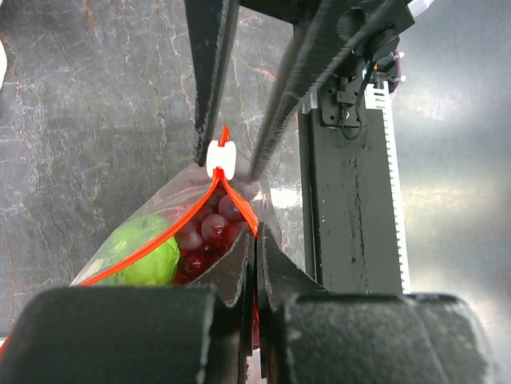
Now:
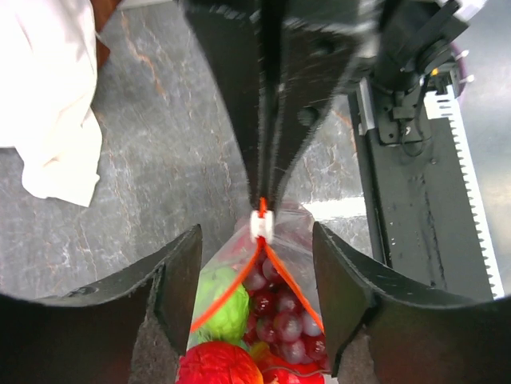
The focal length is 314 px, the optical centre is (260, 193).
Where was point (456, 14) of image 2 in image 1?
[409, 5]
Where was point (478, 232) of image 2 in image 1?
[395, 216]
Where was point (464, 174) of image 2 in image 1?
[389, 163]
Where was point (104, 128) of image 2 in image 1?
[12, 53]
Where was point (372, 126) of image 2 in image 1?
[315, 106]
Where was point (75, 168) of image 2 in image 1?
out of view
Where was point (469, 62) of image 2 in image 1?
[403, 64]
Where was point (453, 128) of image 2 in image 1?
[384, 120]
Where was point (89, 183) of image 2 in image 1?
out of view
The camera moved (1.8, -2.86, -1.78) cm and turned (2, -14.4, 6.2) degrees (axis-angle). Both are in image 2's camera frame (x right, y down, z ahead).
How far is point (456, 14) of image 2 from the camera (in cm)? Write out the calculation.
In image 1: (409, 5)
Lens distortion: small
Without the rotation = (409, 5) rotated by (-2, 14.4, -6.2) degrees = (490, -31)
Disparity in y = -31 - 14 = -45 px
Pixels from centre = -31 - 193 = -224 px
Depth = (focal length * move down - pixels from centre * move ahead) / disparity = (314 * (-2.86) - (-224) * (-1.78)) / (-45) = (-898.04 - 398.72) / (-45) = -1296.76 / (-45) = 28.8 cm
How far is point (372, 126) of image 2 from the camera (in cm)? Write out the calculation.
In image 1: (315, 106)
Lens distortion: small
Without the rotation = (315, 106) rotated by (-2, 14.4, -6.2) degrees = (391, 101)
Disparity in y = 101 - 126 = -25 px
Pixels from centre = 101 - 193 = -92 px
Depth = (focal length * move down - pixels from centre * move ahead) / disparity = (314 * (-2.86) - (-92) * (-1.78)) / (-25) = (-898.04 - 163.76) / (-25) = -1061.8 / (-25) = 42.5 cm
